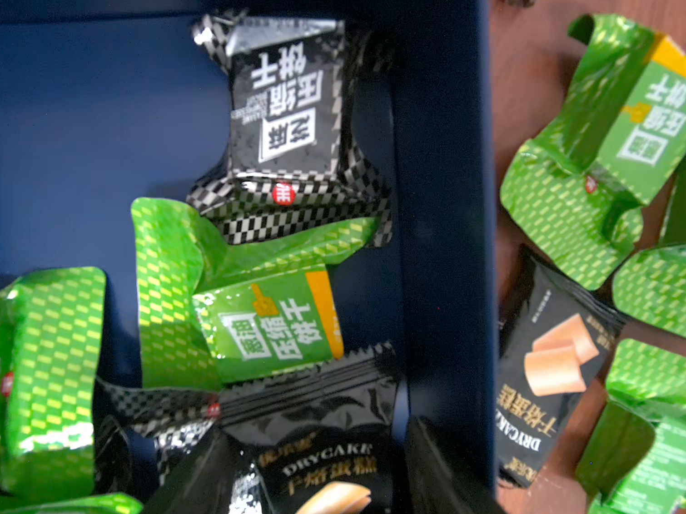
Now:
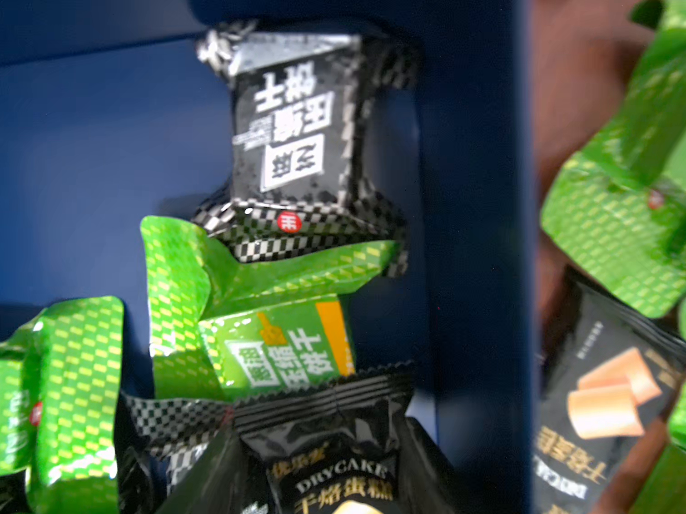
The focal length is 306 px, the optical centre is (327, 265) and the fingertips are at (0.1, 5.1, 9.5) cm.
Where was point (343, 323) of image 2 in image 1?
[331, 292]
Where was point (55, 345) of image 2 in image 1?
[31, 313]
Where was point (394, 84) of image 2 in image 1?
[374, 68]
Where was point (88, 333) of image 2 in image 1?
[67, 302]
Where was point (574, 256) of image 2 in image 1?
[527, 231]
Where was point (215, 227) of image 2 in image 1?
[212, 201]
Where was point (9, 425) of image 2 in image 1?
out of view
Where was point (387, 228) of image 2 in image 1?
[374, 196]
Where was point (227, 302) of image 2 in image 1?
[219, 278]
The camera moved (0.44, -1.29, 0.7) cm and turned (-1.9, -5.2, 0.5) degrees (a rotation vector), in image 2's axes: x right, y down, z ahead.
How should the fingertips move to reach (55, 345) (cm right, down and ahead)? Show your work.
Same point in image 1: (31, 313)
Lens distortion: small
With the camera's turn undone = (31, 313) rotated by (1.9, 5.2, -0.5) degrees = (82, 302)
Disparity in y = 302 − 345 = -43 px
Pixels from centre = 302 − 265 = 37 px
Depth = (focal length × move down − pixels from centre × move ahead) / disparity = (306 × (-1.29) − 37 × 0.7) / (-43) = (-394.74 − 25.9) / (-43) = -420.64 / (-43) = 9.8 cm
Right of the camera ≈ -8.7 cm
Down from the camera ≈ 2.4 cm
From the fingertips = (right, down, depth) − fingertips = (-8.7, 2.4, 9.8) − (0.1, 5.1, 9.5) = (-8.8, -2.7, 0.3) cm
Would the fingertips close on that exact spot? no
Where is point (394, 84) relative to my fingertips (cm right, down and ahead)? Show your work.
Same point in image 1: (374, 68)
Lens distortion: small, but non-square pixels can throw off triangulation
Estimated depth ≈ 9.0 cm
Right of the camera ≈ 2.0 cm
Down from the camera ≈ -4.9 cm
From the fingertips = (right, down, depth) − fingertips = (2.0, -4.9, 9.0) − (0.1, 5.1, 9.5) = (1.9, -10.0, -0.5) cm
Would the fingertips close on that exact spot? no
